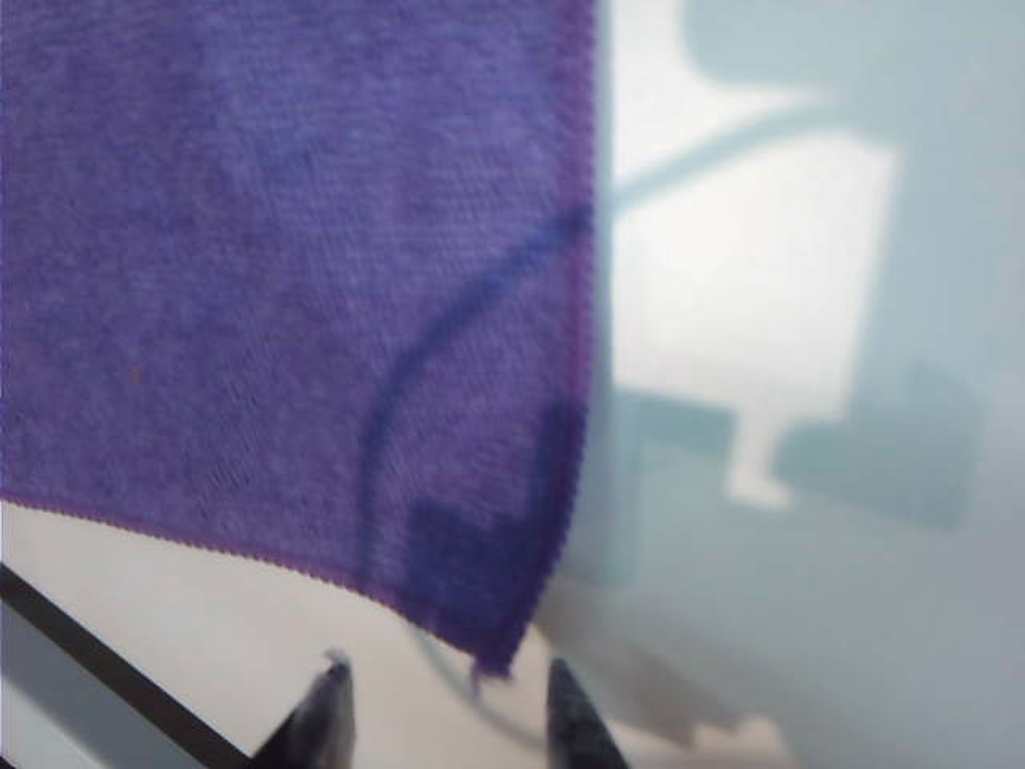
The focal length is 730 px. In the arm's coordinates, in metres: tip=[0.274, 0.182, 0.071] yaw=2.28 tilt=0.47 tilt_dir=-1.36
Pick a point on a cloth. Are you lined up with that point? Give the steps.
Cloth: at (297, 223)
Spot straight below the gripper: (547, 550)
Offset right in the image ≈ -0.046 m
Offset up in the image ≈ 0.051 m
Image right, in the arm's axes = (cos(yaw), sin(yaw)) = (cos(2.28), sin(2.28)) = (-0.651, 0.759)
Image up, in the arm's axes = (-sin(yaw), cos(yaw)) = (-0.759, -0.651)
Move = offset right · image right + offset up · image up = -0.046 · (-0.651, 0.759) + 0.051 · (-0.759, -0.651) = (-0.009, -0.068) m
New position = tip + move = (0.274, 0.182) + (-0.009, -0.068) = (0.265, 0.114) m
Length of the move = √((-0.009)² + (-0.068)²) = 0.069 m
Lined up (within 0.02 m)? 0.069 ≥ 0.02, so no
